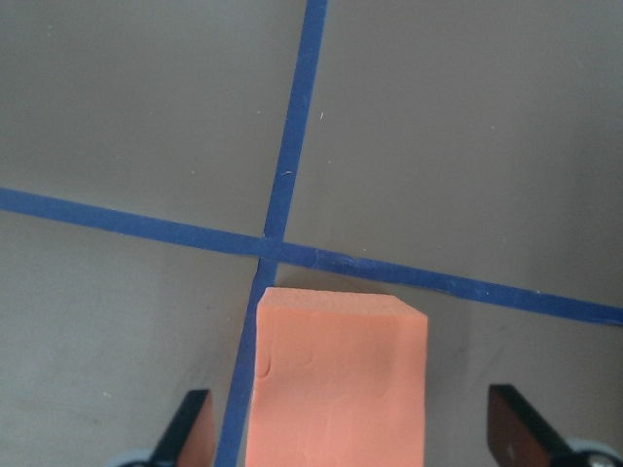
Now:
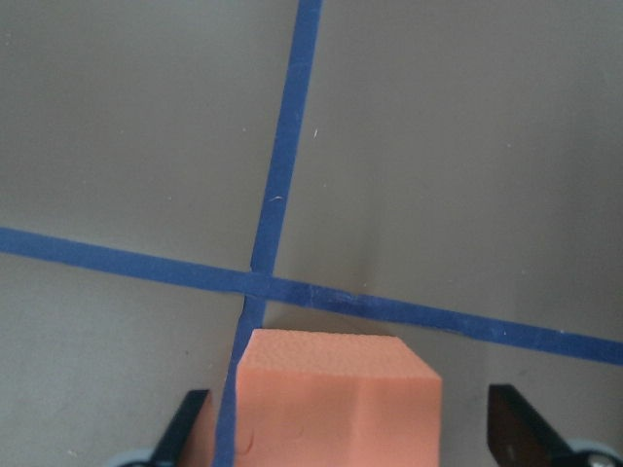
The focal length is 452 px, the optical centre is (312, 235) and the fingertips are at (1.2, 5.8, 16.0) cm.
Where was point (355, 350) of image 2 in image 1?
[355, 301]
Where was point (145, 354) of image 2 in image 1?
[171, 308]
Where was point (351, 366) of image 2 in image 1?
[352, 309]
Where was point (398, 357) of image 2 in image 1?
[392, 305]
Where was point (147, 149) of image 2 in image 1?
[172, 129]
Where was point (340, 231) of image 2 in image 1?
[343, 202]
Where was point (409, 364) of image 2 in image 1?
[401, 309]
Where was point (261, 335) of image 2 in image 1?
[273, 290]
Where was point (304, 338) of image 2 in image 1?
[311, 293]
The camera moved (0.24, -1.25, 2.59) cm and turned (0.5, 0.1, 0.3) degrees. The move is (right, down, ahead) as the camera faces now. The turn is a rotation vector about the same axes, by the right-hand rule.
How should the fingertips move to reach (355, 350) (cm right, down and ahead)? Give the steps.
Match in image 1: (355, 301)
Lens distortion: small
Without the rotation = (355, 301) rotated by (-0.5, -0.1, -0.3) degrees = (355, 305)
Disparity in y = 305 - 350 = -45 px
Pixels from centre = 305 - 235 = 70 px
Depth = (focal length × move down - pixels from centre × move ahead) / disparity = (452 × (-1.25) - 70 × 2.59) / (-45) = (-565 - 181.3) / (-45) = -746.3 / (-45) = 16.6 cm
Right of the camera = (x - centre x) × depth / focal length = (355 - 312) × 16.6 / 452 = 1.6 cm
Down from the camera = (y - centre y) × depth / focal length = (350 - 235) × 16.6 / 452 = 4.2 cm
Offset = (right, down, depth) - fingertips = (1.6, 4.2, 16.6) - (1.2, 5.8, 16.0) = (0.4, -1.6, 0.6) cm
Between the fingers? maybe
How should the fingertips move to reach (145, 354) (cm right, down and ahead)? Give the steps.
Match in image 1: (171, 308)
Lens distortion: small
Without the rotation = (171, 308) rotated by (-0.5, -0.1, -0.3) degrees = (170, 313)
Disparity in y = 313 - 354 = -41 px
Pixels from centre = 313 - 235 = 78 px
Depth = (focal length × move down - pixels from centre × move ahead) / disparity = (452 × (-1.25) - 78 × 2.59) / (-41) = (-565 - 202.02) / (-41) = -767.02 / (-41) = 18.7 cm
Right of the camera = (x - centre x) × depth / focal length = (145 - 312) × 18.7 / 452 = -6.9 cm
Down from the camera = (y - centre y) × depth / focal length = (354 - 235) × 18.7 / 452 = 4.9 cm
Offset = (right, down, depth) - fingertips = (-6.9, 4.9, 18.7) - (1.2, 5.8, 16.0) = (-8.1, -0.9, 2.7) cm
Between the fingers? no
